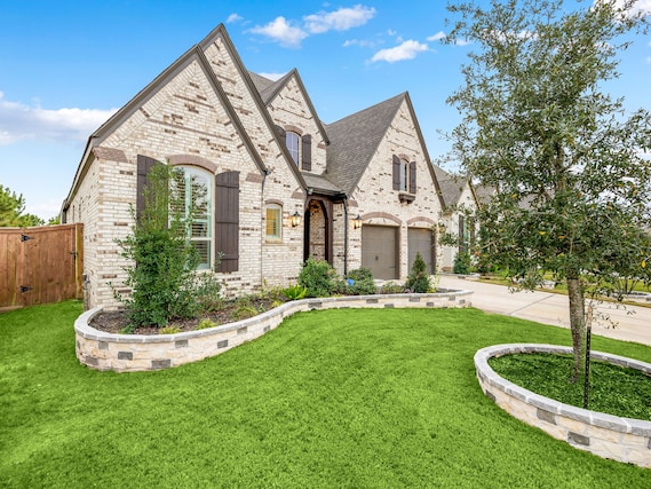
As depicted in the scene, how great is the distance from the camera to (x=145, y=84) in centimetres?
638

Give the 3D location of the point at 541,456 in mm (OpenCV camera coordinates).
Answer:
(1885, 1855, 2731)

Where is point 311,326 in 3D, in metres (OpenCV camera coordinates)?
(-0.30, 1.67, 6.07)

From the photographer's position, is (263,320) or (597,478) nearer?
(597,478)

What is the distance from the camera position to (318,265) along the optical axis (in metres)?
8.39

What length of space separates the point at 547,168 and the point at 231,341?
5241mm

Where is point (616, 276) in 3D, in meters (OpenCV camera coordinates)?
(3.03, 0.33, 3.31)

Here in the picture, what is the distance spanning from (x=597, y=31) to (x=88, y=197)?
32.7 feet

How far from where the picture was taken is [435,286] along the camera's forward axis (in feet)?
32.9

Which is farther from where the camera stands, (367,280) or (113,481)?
(367,280)

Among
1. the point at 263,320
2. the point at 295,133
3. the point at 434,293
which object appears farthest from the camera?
the point at 295,133

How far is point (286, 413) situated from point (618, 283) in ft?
12.4

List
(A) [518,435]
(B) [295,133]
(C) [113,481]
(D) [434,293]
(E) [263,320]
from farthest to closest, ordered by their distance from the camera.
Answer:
(B) [295,133], (D) [434,293], (E) [263,320], (A) [518,435], (C) [113,481]

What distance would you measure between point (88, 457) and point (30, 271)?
770 cm

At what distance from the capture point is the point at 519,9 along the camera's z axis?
405 centimetres

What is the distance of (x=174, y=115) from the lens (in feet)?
22.2

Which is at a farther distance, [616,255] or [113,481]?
[616,255]

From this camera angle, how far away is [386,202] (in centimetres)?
1329

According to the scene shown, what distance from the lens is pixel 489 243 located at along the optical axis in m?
3.79

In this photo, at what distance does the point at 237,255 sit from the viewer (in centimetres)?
774

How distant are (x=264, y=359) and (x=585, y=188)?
477 cm

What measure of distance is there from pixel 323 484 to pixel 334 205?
10515 mm

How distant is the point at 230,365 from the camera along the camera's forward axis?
4463 mm
